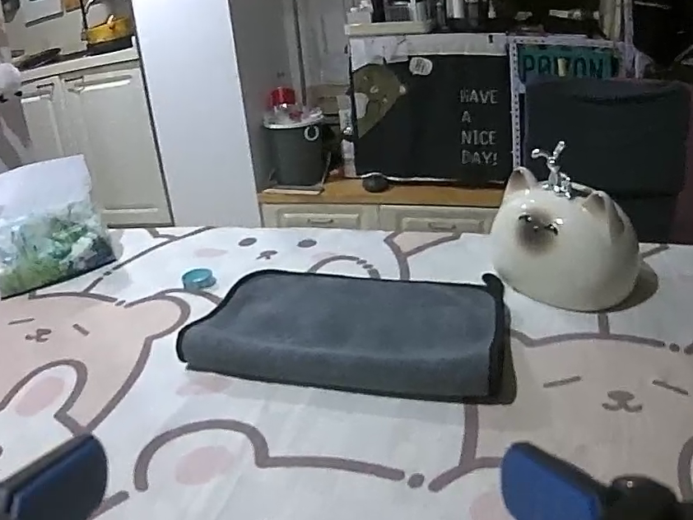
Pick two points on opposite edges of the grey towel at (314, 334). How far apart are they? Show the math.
Real size ≈ 30.7 cm
Endpoints: (180, 332), (507, 337)
Size in pixels = √((507 − 180)² + (337 − 332)²) = 327 px
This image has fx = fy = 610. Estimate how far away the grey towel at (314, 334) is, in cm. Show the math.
Depth = focal length × real size ÷ size in pixels = 610 × 30.7 ÷ 327 = 57.3 cm
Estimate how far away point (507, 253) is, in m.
0.64
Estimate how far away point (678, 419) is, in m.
0.43
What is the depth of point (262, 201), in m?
2.53
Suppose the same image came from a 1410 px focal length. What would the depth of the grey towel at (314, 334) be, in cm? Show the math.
Depth = focal length × real size ÷ size in pixels = 1410 × 30.7 ÷ 327 = 132.4 cm
